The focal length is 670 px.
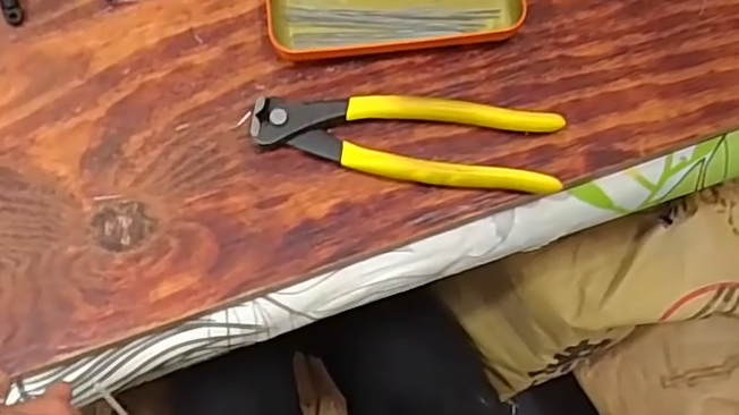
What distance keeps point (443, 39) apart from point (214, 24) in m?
0.135

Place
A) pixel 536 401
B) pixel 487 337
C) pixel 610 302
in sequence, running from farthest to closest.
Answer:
pixel 536 401 > pixel 487 337 > pixel 610 302

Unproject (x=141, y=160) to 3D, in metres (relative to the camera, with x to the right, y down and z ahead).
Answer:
(-0.126, -0.026, 0.371)

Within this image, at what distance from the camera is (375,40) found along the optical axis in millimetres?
393

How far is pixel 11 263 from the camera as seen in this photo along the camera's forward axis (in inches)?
13.88

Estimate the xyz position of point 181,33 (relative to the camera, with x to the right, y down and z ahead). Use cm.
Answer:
(-11.0, -10.2, 39.7)

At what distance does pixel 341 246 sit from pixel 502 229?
0.094 metres

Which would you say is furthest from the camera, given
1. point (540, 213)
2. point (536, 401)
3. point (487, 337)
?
point (536, 401)

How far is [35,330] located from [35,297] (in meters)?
0.017

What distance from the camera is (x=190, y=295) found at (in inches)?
13.66

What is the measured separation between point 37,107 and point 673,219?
17.75 inches

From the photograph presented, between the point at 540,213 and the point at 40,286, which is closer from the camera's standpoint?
the point at 40,286

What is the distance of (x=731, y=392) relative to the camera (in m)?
0.784

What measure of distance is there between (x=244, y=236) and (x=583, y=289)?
0.985ft

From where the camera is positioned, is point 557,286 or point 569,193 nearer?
point 569,193

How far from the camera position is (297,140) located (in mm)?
371

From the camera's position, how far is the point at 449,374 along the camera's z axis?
23.01 inches

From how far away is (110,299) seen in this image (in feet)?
1.135

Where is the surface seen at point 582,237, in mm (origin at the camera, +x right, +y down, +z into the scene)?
(175, 25, 554)

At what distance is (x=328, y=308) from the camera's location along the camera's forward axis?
37.2cm

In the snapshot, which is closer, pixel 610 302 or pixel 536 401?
pixel 610 302

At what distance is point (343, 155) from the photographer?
1.195 feet

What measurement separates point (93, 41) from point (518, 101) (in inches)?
9.83
